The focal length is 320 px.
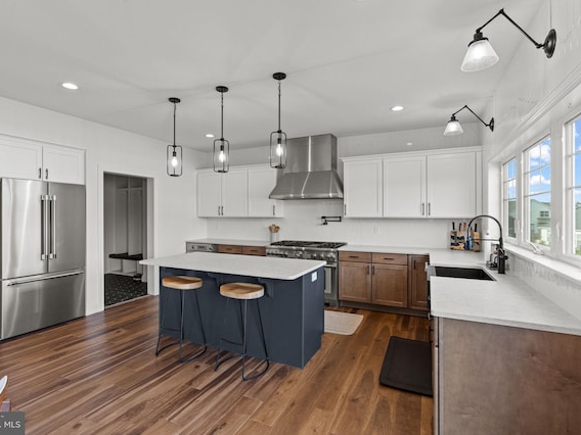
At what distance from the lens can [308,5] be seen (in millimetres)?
2008

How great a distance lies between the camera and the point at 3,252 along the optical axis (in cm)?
345

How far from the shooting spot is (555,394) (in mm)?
1596

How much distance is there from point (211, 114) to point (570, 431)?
13.7ft

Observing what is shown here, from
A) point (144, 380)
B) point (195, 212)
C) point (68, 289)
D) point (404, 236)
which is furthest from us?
point (195, 212)

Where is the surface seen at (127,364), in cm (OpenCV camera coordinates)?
(-152, 137, 297)

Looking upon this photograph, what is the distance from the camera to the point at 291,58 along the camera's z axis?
8.75 ft

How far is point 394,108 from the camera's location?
396 centimetres

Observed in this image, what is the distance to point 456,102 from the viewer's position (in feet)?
12.3

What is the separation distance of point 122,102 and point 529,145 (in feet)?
13.2

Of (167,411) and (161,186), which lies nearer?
(167,411)

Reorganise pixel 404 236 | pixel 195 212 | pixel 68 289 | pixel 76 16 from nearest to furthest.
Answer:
pixel 76 16
pixel 68 289
pixel 404 236
pixel 195 212

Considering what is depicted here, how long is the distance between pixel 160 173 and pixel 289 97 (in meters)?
2.97

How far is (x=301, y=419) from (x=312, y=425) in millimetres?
96

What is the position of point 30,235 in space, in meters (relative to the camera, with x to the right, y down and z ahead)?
(-3.02, 0.21, 3.67)

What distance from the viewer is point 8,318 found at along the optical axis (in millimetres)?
3488

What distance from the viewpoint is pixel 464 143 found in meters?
4.67

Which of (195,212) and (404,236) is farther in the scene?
(195,212)

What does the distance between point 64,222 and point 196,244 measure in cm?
230

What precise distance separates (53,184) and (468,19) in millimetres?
4539

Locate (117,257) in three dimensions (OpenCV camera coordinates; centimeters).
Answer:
(-396, 92, 726)

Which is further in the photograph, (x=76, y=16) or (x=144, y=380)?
(x=144, y=380)

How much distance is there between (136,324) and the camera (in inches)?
159
